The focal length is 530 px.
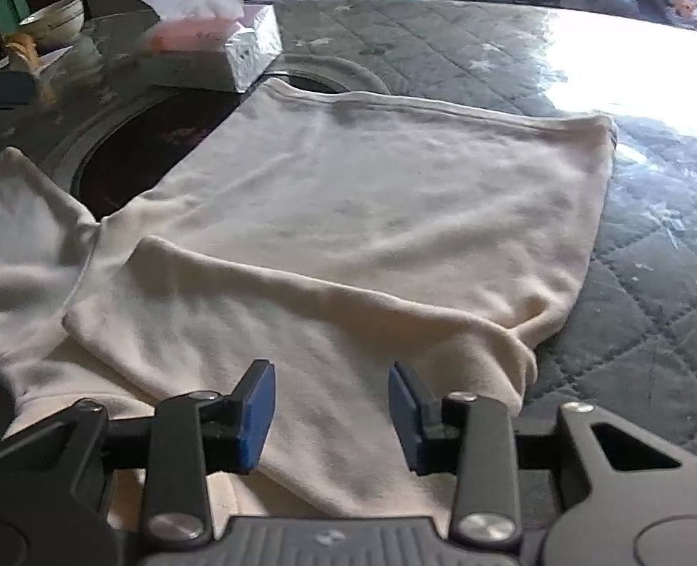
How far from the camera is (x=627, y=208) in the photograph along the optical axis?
0.896 feet

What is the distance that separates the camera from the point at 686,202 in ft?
0.882

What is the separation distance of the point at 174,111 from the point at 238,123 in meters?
0.102

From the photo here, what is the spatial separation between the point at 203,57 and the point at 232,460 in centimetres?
42.5

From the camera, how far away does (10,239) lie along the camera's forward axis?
335mm

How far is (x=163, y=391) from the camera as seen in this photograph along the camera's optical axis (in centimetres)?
21.9

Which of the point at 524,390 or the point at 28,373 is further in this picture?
the point at 28,373

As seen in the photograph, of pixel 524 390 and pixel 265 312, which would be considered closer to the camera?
pixel 524 390

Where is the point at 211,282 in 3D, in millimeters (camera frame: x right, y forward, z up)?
(-67, 256, 0)

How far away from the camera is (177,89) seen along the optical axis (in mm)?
476

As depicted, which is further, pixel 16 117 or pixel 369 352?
pixel 16 117

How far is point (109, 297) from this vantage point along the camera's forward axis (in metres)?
0.261

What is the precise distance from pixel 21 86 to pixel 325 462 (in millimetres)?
219

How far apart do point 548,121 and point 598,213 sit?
0.319ft

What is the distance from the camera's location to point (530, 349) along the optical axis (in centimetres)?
21.0

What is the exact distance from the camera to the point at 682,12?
1167 mm

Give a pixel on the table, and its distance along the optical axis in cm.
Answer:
(687, 94), 35.5 cm

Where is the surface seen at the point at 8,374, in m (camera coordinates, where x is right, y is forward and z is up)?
(-0.176, 0.231, -0.051)
